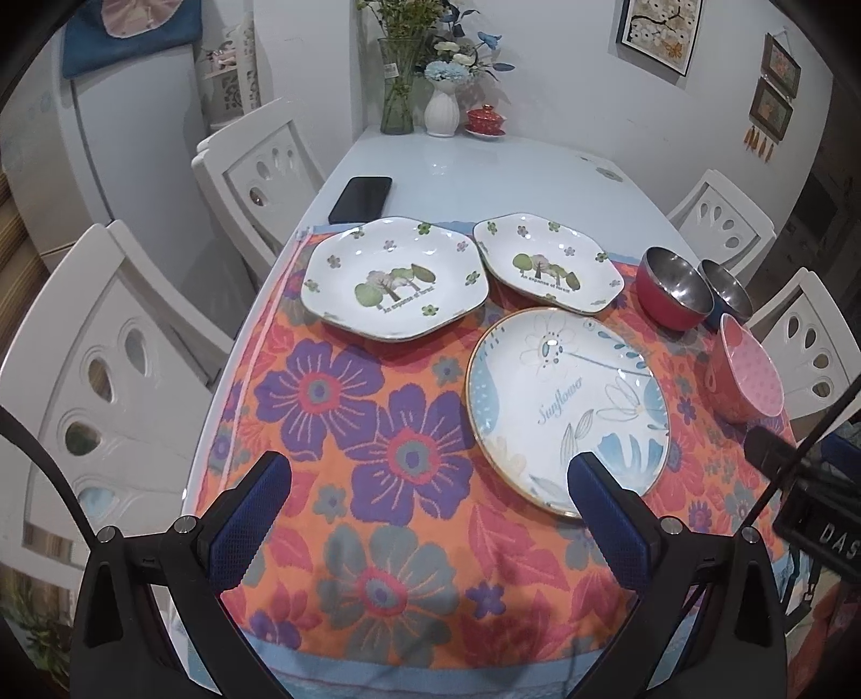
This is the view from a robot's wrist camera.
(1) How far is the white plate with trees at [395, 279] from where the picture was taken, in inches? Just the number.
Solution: 14.0
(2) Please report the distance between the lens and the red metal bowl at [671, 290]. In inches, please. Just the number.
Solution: 14.2
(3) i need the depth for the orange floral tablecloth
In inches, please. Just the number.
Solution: 8.2
